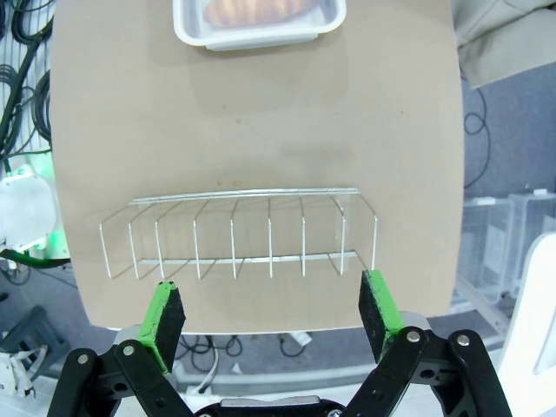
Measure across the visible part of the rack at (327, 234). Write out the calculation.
Real size ≈ 11.1 cm
Edges: (238, 191), (240, 273)
Apparent size = √((240 − 238)² + (273 − 191)²) = 82 px
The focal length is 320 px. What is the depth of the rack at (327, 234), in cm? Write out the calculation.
Distance = focal length × real size ÷ apparent size = 320 × 11.1 ÷ 82 = 43.3 cm
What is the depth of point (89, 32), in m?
0.348
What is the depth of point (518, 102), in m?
1.173
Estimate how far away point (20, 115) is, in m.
0.497
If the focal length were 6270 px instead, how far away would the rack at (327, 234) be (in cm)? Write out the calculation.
Distance = focal length × real size ÷ apparent size = 6270 × 11.1 ÷ 82 = 848.7 cm
